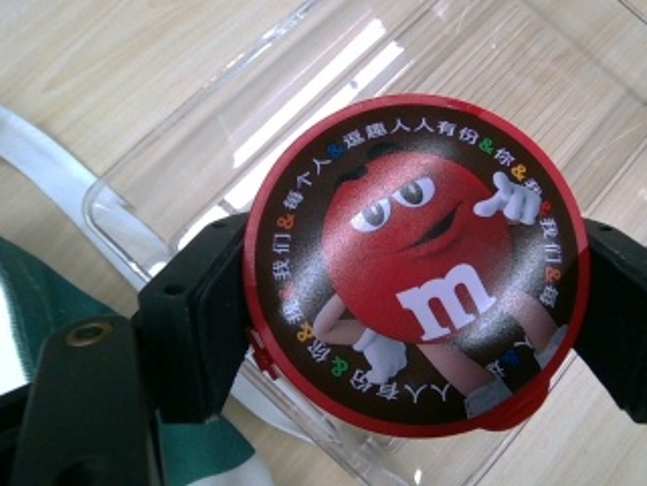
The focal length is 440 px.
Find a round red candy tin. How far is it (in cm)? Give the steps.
Location: (417, 256)
Endpoints: (245, 266), (587, 266)
Size in pixels = 587 - 245 = 342 px
Physical size ≈ 5.8 cm
Distance = focal length · physical size / size in pixels = 440 · 5.8 / 342 = 7.5 cm
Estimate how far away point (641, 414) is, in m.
0.072
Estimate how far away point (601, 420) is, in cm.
22.8
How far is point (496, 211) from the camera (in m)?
0.073
